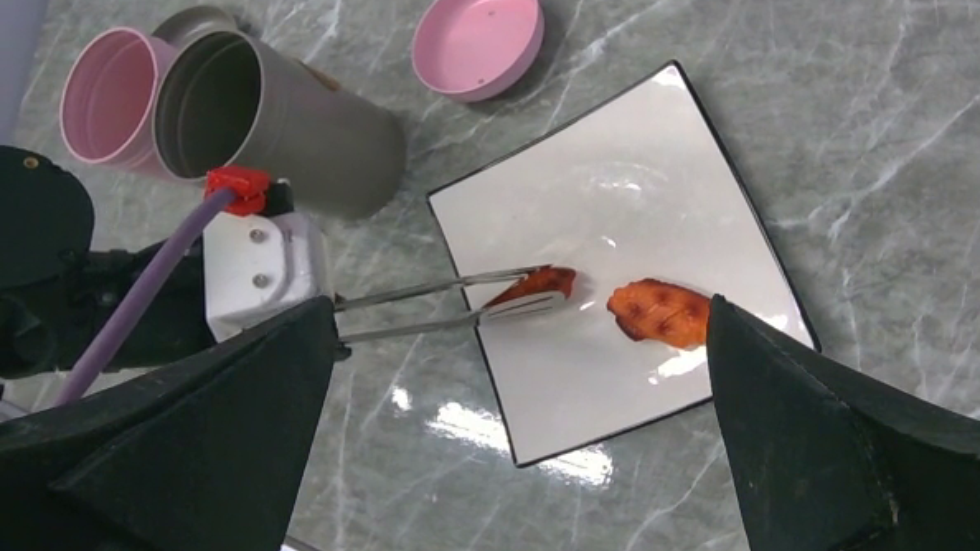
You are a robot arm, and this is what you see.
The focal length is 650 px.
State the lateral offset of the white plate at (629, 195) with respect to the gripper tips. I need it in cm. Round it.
Probably 7cm to the right.
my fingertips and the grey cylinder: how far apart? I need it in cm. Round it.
About 43cm straight-line.
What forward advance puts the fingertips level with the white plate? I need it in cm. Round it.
It's 23cm.
